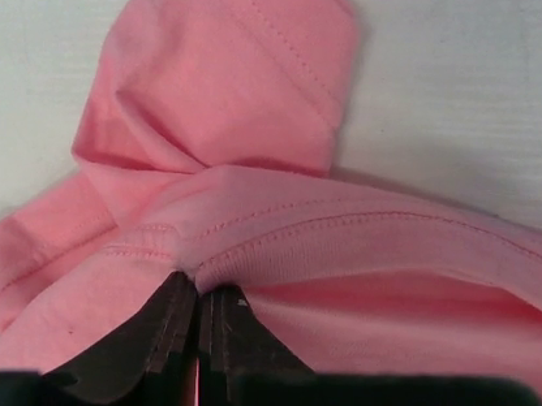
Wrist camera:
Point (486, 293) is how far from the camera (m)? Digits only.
0.159
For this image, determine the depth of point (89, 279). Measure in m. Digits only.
0.156
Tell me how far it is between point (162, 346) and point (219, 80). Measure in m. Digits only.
0.087
